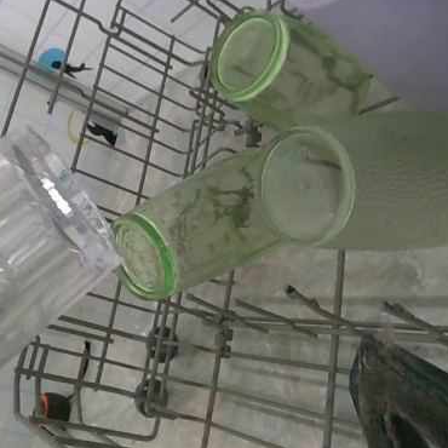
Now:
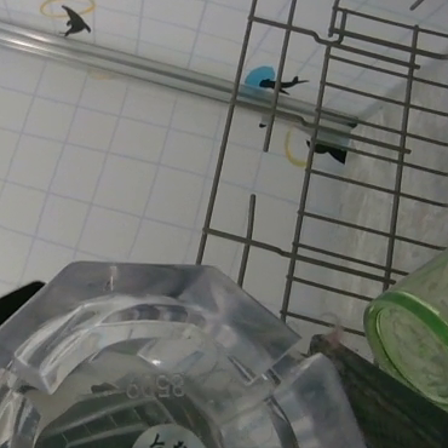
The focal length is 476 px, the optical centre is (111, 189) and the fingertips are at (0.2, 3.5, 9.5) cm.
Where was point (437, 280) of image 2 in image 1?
[159, 205]
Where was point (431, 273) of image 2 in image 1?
[156, 200]
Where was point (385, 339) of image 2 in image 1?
[122, 251]
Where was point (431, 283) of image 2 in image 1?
[155, 207]
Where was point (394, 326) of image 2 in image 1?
[128, 240]
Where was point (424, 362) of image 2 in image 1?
[144, 265]
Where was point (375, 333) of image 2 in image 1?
[116, 247]
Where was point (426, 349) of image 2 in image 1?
[146, 255]
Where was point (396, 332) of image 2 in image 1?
[129, 244]
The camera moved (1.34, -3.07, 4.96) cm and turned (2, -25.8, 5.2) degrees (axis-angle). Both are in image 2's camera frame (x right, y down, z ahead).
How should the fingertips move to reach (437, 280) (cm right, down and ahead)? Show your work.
Match in image 1: (159, 205)
Lens distortion: small
With the camera's turn undone = (159, 205) rotated by (-2, 25.8, -5.2) degrees = (406, 210)
Disparity in y = 210 − 280 = -70 px
Pixels from centre = 210 − 189 = 21 px
Depth = (focal length × move down − pixels from centre × move ahead) / disparity = (476 × (-3.07) − 21 × 4.96) / (-70) = (-1461.32 − 104.16) / (-70) = -1565.48 / (-70) = 22.4 cm
Right of the camera ≈ 15.6 cm
Down from the camera ≈ 4.3 cm
Offset = (right, down, depth) − fingertips = (15.6, 4.3, 22.4) − (0.2, 3.5, 9.5) = (15.4, 0.8, 12.9) cm
Between the fingers? no
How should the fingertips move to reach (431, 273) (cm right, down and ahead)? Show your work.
Match in image 1: (156, 200)
Lens distortion: small
With the camera's turn undone = (156, 200) rotated by (-2, 25.8, -5.2) degrees = (401, 204)
Disparity in y = 204 − 273 = -69 px
Pixels from centre = 204 − 189 = 15 px
Depth = (focal length × move down − pixels from centre × move ahead) / disparity = (476 × (-3.07) − 15 × 4.96) / (-69) = (-1461.32 − 74.4) / (-69) = -1535.72 / (-69) = 22.3 cm
Right of the camera ≈ 15.3 cm
Down from the camera ≈ 4.0 cm
Offset = (right, down, depth) − fingertips = (15.3, 4.0, 22.3) − (0.2, 3.5, 9.5) = (15.1, 0.5, 12.8) cm
Between the fingers? no
